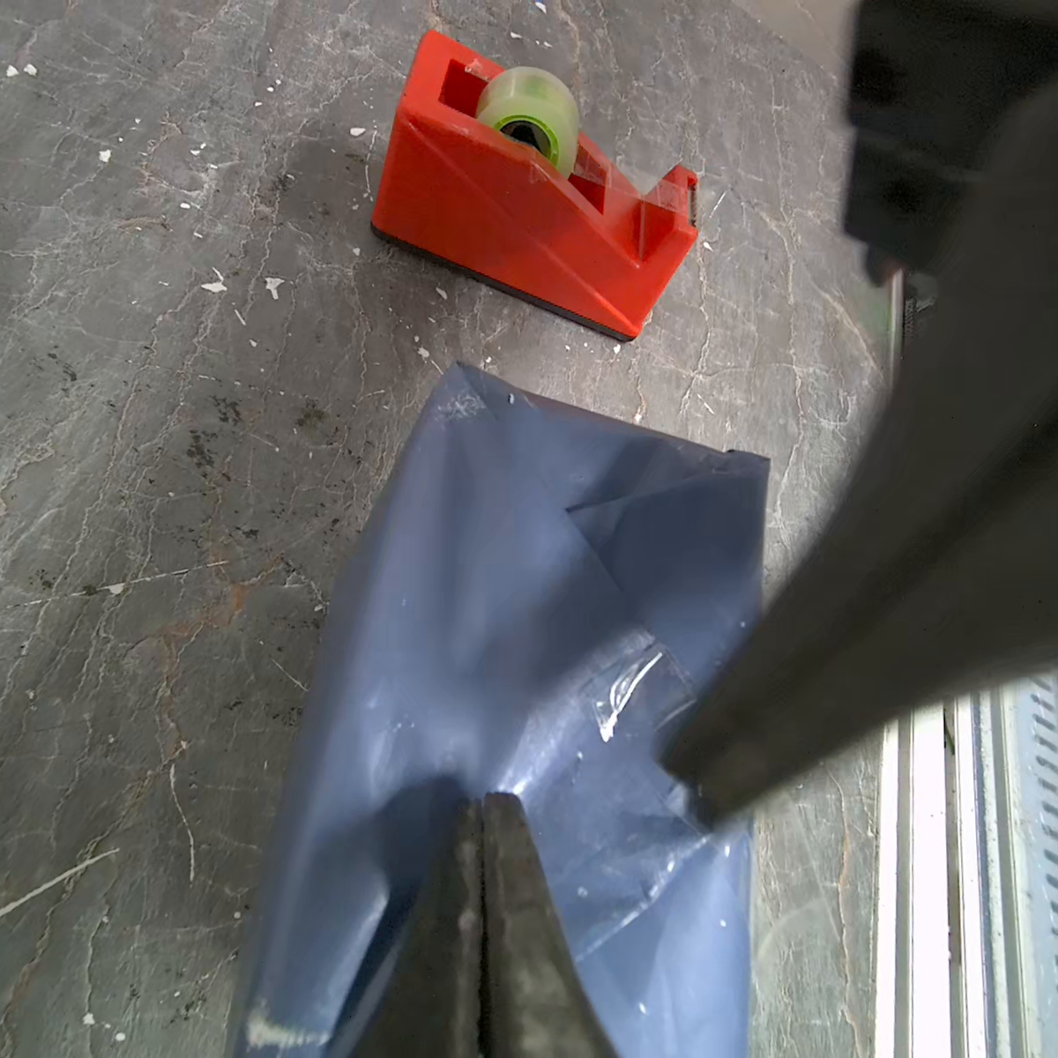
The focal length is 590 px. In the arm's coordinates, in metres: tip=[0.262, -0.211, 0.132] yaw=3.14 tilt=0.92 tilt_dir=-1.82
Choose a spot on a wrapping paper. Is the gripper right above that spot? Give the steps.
Wrapping paper: at (517, 566)
Going straight down, the gripper lands at: (374, 810)
Gap right in the image ~ 0.004 m
Gap up in the image ~ 0.040 m
Image right, in the arm's axes = (cos(yaw), sin(yaw)) = (cos(3.14), sin(3.14)) = (-1.000, 0.002)
Image up, in the arm's axes = (-sin(yaw), cos(yaw)) = (-0.002, -1.000)
Move = gap right * image right + gap up * image up = 0.004 * (-1.000, 0.002) + 0.040 * (-0.002, -1.000) = (-0.004, -0.040) m
New position = tip + move = (0.262, -0.211) + (-0.004, -0.040) = (0.258, -0.251) m
Length of the move = sqrt((-0.004)**2 + (-0.040)**2) = 0.040 m
Lined up (within 0.02 m)? 0.040 >= 0.02, so no
